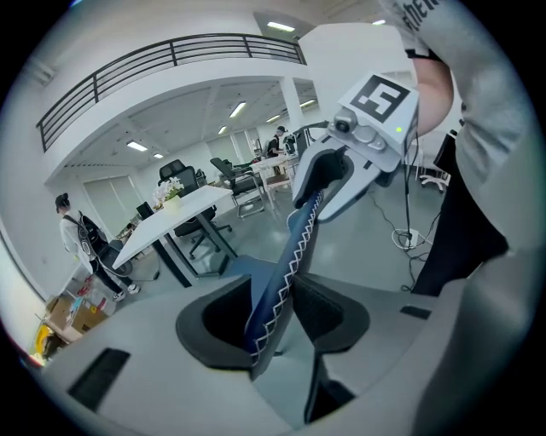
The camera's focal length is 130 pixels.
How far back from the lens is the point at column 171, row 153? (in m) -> ~3.985 metres.
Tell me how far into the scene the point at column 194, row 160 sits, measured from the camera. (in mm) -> ~4429 millimetres.
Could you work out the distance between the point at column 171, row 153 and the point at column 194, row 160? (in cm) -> ~99.0 centimetres.
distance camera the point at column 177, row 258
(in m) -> ~1.526 metres.
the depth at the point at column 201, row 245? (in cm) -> ~162.2 centimetres.
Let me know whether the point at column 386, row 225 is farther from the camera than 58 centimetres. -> Yes.
